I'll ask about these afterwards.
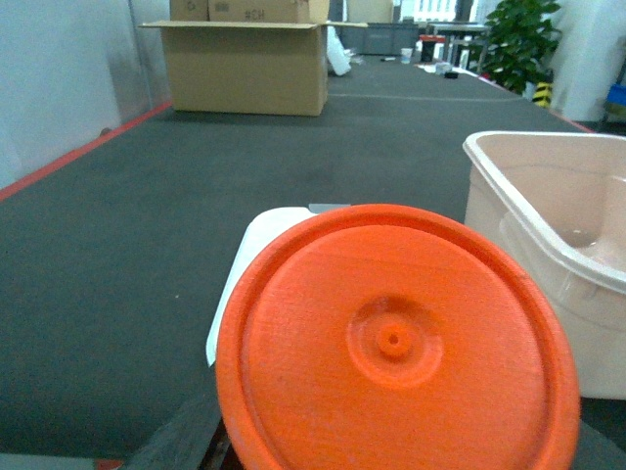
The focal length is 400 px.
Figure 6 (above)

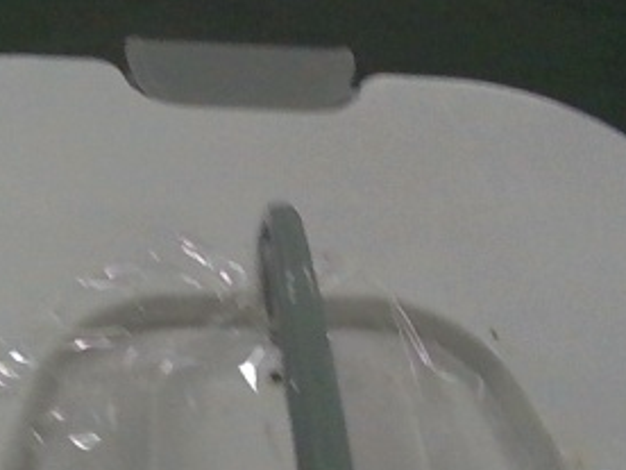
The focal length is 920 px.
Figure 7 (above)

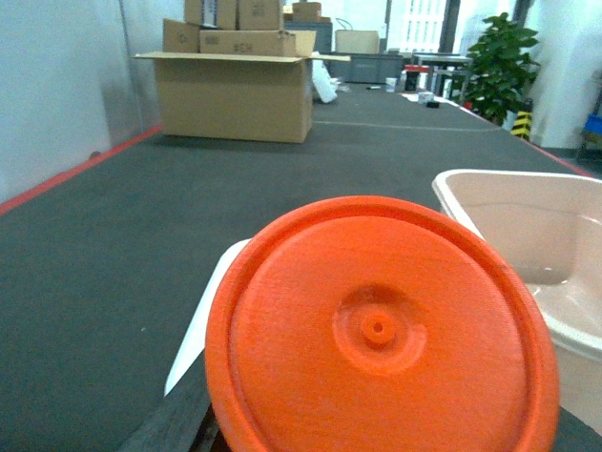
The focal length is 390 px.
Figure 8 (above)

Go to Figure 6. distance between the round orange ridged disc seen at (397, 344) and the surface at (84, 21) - 118.3 centimetres
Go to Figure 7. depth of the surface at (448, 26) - 75.1 centimetres
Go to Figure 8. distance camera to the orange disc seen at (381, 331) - 6.3 centimetres
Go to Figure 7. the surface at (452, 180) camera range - 23.5 centimetres
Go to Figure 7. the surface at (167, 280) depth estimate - 18.7 centimetres
